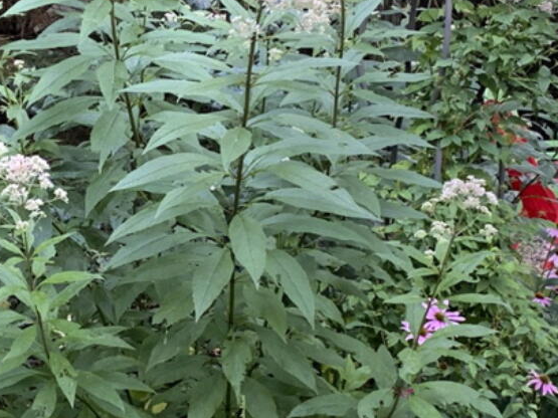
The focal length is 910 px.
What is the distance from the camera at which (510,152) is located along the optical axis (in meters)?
2.65

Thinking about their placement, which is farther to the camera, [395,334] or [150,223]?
[395,334]

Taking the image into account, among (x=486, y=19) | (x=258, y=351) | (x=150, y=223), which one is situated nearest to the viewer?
(x=150, y=223)

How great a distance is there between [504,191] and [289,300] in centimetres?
123

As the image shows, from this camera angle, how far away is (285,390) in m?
1.92

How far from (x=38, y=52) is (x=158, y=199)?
6.12 feet

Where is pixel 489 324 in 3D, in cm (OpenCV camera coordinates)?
(53, 30, 243)

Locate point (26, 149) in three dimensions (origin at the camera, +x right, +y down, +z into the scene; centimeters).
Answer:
(-57, -13, 198)

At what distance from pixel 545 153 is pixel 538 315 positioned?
31.8 inches

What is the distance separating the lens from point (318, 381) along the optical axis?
1.93m

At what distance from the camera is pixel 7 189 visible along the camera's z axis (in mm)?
1539

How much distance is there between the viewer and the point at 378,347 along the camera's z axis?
221 cm

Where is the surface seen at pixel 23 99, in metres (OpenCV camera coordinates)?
(-0.63, -0.27, 2.18)

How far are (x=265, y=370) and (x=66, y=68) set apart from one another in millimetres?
741

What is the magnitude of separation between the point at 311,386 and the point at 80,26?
81cm

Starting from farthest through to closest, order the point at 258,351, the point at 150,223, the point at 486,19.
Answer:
1. the point at 486,19
2. the point at 258,351
3. the point at 150,223

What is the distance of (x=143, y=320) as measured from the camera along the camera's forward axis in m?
2.02

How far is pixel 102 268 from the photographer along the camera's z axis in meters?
1.91

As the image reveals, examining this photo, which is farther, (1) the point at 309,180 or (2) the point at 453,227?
(2) the point at 453,227

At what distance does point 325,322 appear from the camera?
83.8 inches

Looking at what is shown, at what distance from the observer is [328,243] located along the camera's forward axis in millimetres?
2072

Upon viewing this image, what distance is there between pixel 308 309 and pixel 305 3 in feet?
1.74

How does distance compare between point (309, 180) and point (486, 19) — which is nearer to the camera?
point (309, 180)
